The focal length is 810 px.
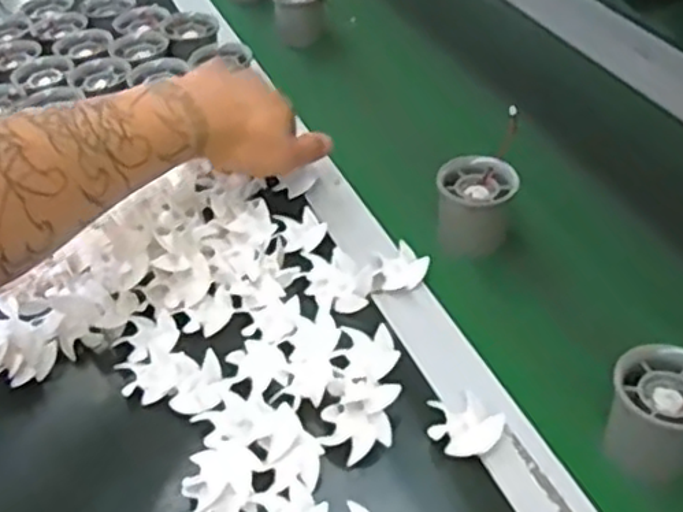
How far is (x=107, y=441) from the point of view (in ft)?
1.62

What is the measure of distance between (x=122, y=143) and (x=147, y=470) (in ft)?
0.64

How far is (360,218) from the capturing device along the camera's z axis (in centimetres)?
64.1

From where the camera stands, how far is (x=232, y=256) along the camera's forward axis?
57.3 cm

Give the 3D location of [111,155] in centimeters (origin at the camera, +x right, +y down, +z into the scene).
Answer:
(-13.5, -5.9, 47.4)

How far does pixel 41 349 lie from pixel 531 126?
550mm

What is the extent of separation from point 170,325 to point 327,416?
131 mm

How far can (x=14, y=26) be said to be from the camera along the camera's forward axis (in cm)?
82.5

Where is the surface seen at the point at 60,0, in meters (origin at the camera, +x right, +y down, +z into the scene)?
(-0.298, -0.271, 0.856)

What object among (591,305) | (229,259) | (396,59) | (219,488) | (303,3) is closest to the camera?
(219,488)

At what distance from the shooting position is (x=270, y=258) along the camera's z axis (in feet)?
1.89

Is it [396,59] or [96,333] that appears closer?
[96,333]

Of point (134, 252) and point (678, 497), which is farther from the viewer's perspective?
point (678, 497)

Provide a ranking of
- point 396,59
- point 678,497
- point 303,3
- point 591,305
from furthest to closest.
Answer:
point 396,59 > point 303,3 > point 591,305 > point 678,497

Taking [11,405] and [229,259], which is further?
[229,259]

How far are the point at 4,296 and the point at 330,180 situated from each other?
266 mm

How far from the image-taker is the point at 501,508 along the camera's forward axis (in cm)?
43.7

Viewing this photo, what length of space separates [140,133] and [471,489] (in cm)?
28.4

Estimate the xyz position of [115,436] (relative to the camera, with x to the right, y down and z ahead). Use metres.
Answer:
(-0.139, 0.111, 0.496)

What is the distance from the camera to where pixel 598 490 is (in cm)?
69.1

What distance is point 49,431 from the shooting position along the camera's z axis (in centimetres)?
50.5

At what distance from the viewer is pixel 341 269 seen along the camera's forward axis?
1.860 ft

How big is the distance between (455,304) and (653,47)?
0.34m
